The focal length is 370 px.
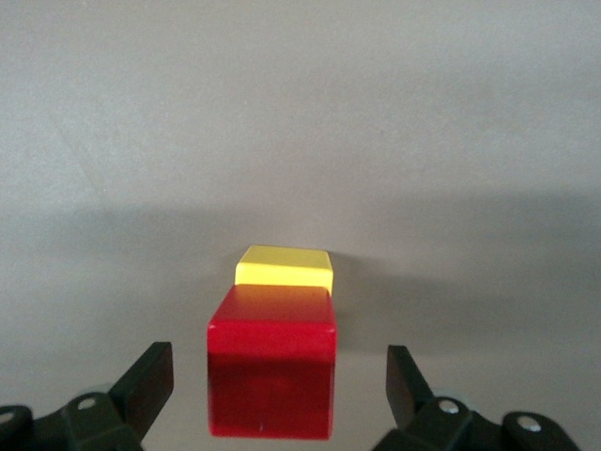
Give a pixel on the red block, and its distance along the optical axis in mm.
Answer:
[272, 361], 144 mm

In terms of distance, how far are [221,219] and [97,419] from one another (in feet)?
0.491

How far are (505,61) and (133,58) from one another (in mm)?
227

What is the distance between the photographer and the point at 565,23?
214 mm

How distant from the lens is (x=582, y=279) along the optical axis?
0.771 feet

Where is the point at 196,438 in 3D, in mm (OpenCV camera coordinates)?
(-75, 148, 255)

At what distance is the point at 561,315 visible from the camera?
23.9 cm

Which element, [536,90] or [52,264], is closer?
[536,90]

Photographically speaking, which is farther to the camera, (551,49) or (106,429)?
(551,49)

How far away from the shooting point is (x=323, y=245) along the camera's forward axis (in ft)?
0.773

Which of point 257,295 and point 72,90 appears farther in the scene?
point 72,90

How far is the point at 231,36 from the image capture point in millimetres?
219

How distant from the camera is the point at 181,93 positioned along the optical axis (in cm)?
22.4

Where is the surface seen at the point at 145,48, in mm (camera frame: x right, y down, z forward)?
(-97, -111, 221)

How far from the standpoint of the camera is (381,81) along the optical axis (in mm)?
221

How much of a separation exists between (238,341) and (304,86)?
15.6 cm

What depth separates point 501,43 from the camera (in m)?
0.216

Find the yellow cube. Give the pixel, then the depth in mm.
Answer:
[284, 266], 190 mm

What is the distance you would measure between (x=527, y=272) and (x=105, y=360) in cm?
29.0
